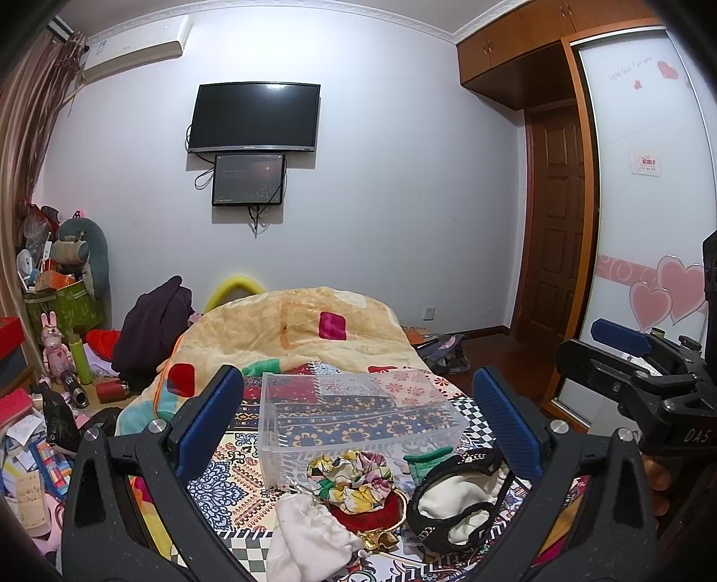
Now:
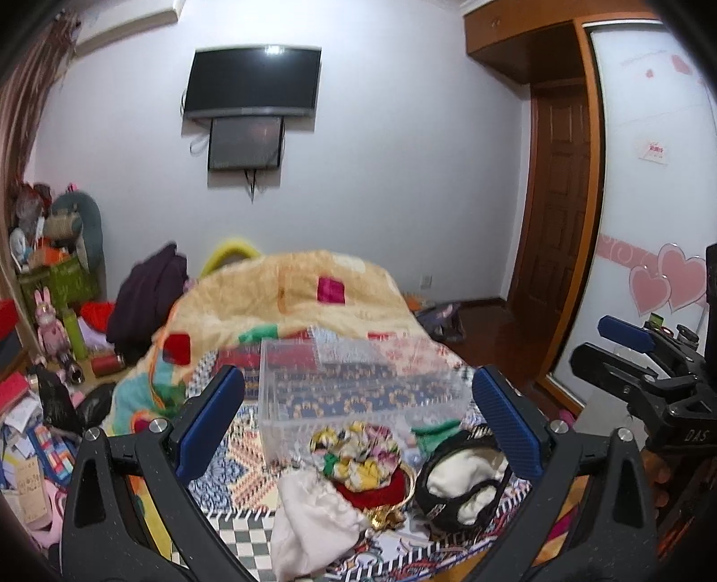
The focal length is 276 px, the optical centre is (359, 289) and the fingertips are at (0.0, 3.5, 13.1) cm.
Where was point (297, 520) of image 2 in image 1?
[293, 540]
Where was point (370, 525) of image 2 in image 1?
[364, 546]
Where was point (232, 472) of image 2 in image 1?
[233, 495]
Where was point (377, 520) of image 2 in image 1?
[370, 542]
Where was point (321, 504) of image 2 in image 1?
[316, 525]
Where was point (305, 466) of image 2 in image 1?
[302, 491]
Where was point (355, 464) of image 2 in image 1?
[349, 489]
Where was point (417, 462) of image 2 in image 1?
[411, 488]
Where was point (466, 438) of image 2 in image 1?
[457, 462]
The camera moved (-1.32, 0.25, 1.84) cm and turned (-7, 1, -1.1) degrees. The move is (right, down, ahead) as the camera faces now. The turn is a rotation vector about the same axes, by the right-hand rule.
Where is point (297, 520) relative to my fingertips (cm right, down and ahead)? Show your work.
In image 1: (293, 540)
Lens distortion: too large to triangulate
Depth by eye ≈ 16.5 cm
Right of the camera ≈ -5.1 cm
Down from the camera ≈ 19.4 cm
From the fingertips = (right, down, depth) - fingertips = (-5.1, 19.4, 16.5) - (0.0, 3.5, 13.1) = (-5.1, 15.9, 3.4) cm
Would closing now pinch that exact spot? no
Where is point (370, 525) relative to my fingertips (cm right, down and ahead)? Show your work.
In image 1: (364, 546)
Lens distortion: too large to triangulate
Depth by eye ≈ 17.8 cm
Right of the camera ≈ 1.0 cm
Down from the camera ≈ 21.1 cm
From the fingertips = (right, down, depth) - fingertips = (1.0, 21.1, 17.8) - (0.0, 3.5, 13.1) = (1.0, 17.6, 4.7) cm
Would closing now pinch that exact spot? no
